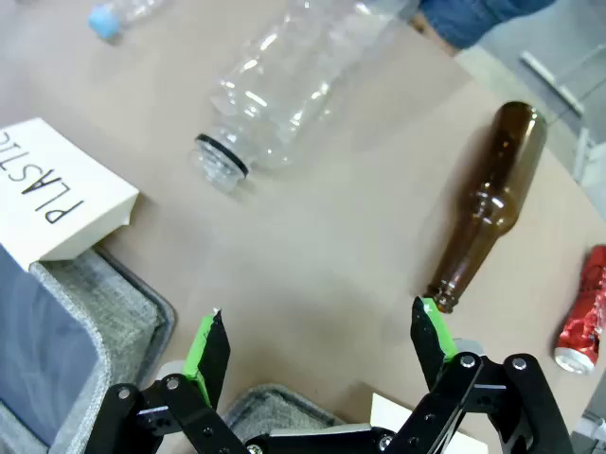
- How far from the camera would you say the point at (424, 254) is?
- 0.265 metres
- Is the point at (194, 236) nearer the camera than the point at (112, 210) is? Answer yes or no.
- no
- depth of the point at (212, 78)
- 0.260 metres
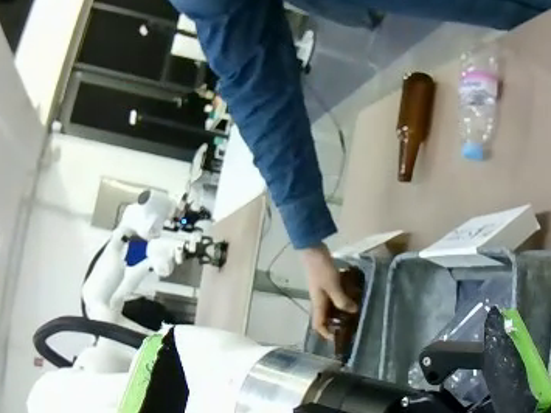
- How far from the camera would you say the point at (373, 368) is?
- 0.804 metres
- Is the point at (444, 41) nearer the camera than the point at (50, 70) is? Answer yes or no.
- yes
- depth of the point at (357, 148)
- 1.265 metres
